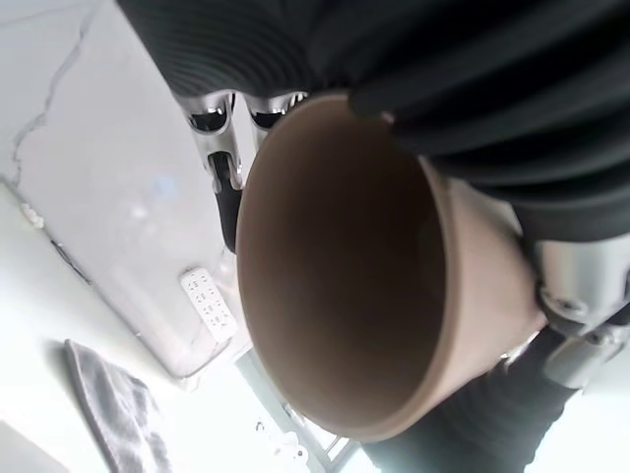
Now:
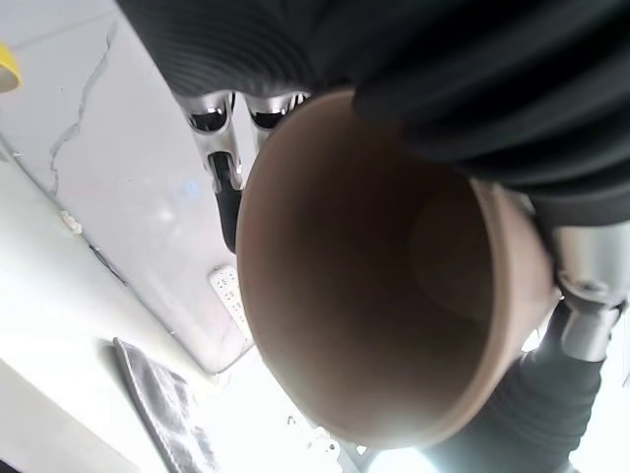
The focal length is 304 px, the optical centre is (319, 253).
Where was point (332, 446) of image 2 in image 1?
[300, 453]
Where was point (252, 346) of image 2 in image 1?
[223, 350]
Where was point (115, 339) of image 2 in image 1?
[67, 341]
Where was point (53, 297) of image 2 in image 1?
[0, 295]
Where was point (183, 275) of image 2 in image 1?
[152, 275]
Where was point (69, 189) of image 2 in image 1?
[32, 181]
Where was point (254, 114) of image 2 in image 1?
on the gripper
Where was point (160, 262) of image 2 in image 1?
[129, 261]
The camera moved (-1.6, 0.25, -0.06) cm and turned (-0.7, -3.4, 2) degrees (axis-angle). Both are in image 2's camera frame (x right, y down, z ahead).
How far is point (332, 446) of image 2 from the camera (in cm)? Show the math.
Match in image 1: (300, 453)
Lens distortion: small
Corrected for the turn = (300, 453) rotated by (0.7, 3.4, -2) degrees = (325, 448)
Parallax in x = 325 - 332 = -7 px, too small to triangulate
Depth ≈ 85.7 cm
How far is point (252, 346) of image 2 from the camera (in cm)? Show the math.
Match in image 1: (223, 350)
Lens distortion: small
Corrected for the turn = (223, 350) rotated by (0.7, 3.4, -2) degrees = (246, 347)
Parallax in x = 246 - 252 = -6 px, too small to triangulate
Depth ≈ 92.1 cm
